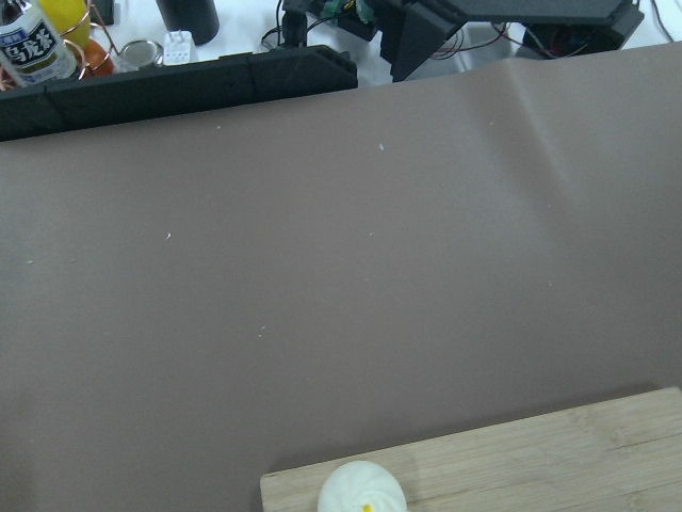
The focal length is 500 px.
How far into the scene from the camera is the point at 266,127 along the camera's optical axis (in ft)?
1.608

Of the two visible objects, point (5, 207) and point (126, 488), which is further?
point (5, 207)

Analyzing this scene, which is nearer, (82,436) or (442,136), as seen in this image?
(82,436)

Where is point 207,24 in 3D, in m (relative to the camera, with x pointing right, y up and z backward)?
(-0.169, 0.296, -0.624)

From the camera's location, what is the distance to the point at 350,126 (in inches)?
19.37

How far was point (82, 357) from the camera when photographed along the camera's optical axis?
0.399 meters

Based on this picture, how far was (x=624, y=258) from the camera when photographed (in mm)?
442

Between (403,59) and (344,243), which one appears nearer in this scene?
(344,243)

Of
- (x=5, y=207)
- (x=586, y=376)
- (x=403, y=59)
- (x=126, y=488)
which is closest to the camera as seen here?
(x=126, y=488)

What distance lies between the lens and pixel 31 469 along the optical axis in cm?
36.6

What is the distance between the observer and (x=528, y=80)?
518 mm

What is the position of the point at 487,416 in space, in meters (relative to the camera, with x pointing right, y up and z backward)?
(0.114, -0.123, -0.388)

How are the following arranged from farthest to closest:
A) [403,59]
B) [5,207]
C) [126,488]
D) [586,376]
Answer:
[403,59] > [5,207] > [586,376] > [126,488]

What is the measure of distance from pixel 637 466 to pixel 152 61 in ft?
2.046

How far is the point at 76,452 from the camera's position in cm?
37.1

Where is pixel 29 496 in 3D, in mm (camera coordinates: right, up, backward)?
(-228, -174, -360)

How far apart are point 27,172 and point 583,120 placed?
54.5 cm

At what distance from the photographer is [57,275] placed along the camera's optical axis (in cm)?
42.6

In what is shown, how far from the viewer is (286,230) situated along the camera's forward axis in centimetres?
44.6

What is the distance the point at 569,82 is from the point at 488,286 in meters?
0.252

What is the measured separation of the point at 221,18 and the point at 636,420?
2.144 ft

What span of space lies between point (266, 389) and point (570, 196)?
1.071ft

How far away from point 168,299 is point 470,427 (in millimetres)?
267
